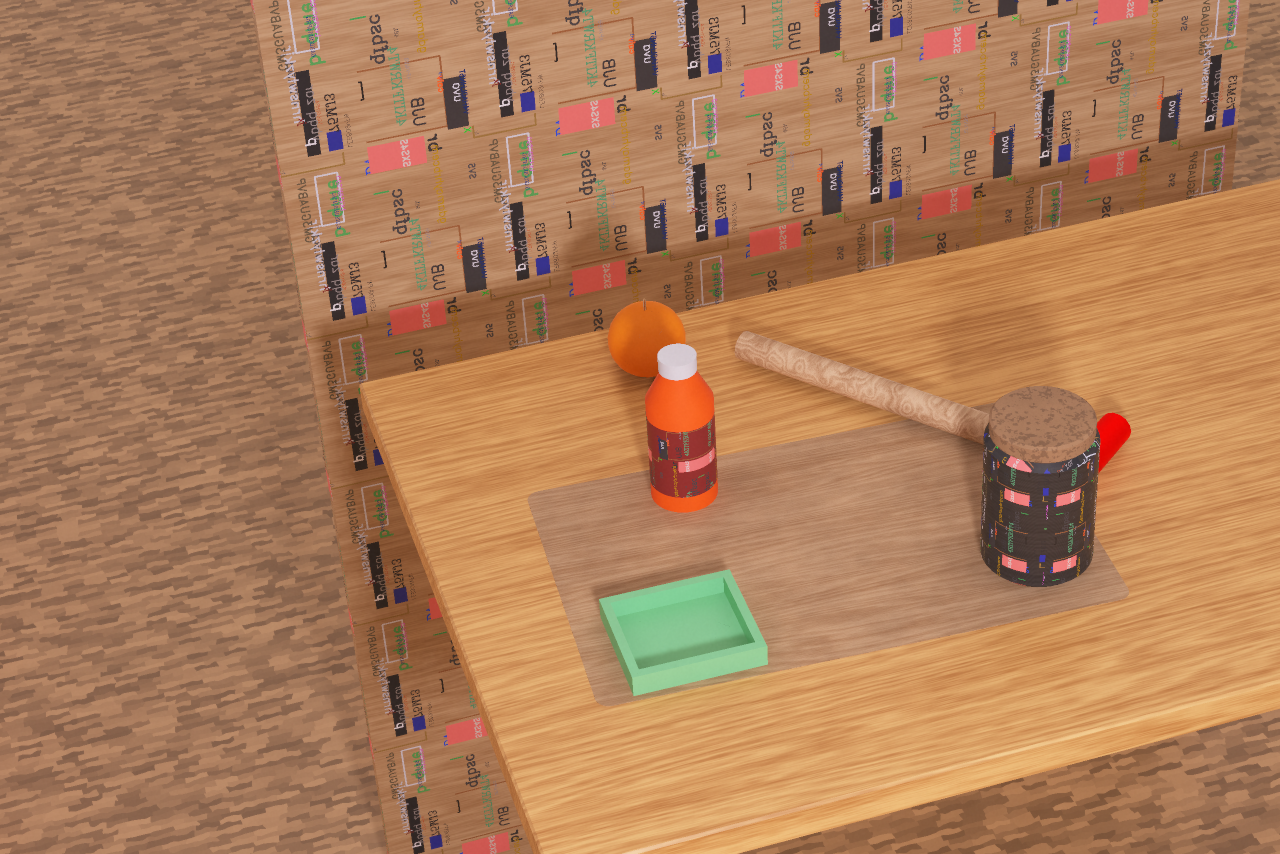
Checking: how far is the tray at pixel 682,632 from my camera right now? 2.0 m
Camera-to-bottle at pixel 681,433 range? 2.0 m
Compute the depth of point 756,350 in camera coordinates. 2.2 m
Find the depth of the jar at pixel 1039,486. 1.9 m
